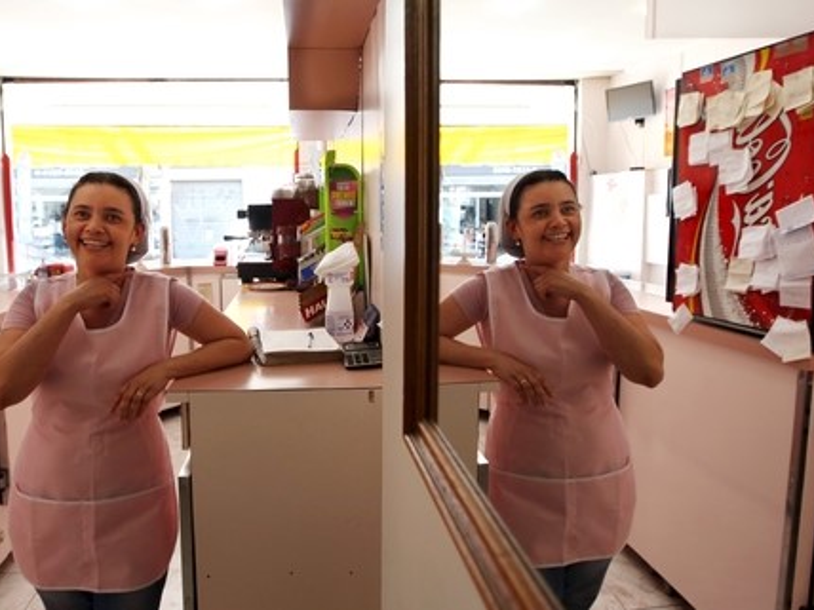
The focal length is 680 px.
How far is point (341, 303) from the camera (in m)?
2.096
